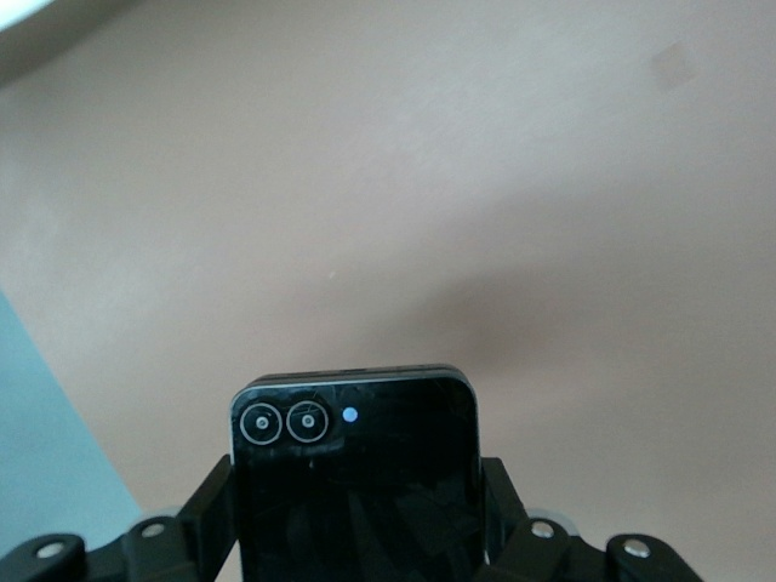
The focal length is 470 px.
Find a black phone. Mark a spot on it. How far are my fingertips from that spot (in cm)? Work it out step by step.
Where the fingertips would meet: pixel (362, 474), depth ≈ 16.4 cm
Black phone: pixel (357, 461), depth ≈ 12.9 cm
Forward = object depth − fingertip depth = 12.9 − 16.4 = -3.5 cm
Right of the fingertips ≈ 0.1 cm
Down from the fingertips ≈ -1.7 cm
Straight-line distance = √(forward² + right² + down²) = √((-3.5)² + 0.1² + (-1.7)²) = 3.9 cm
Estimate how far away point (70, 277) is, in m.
0.493
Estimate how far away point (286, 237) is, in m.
0.442
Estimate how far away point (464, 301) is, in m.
0.430
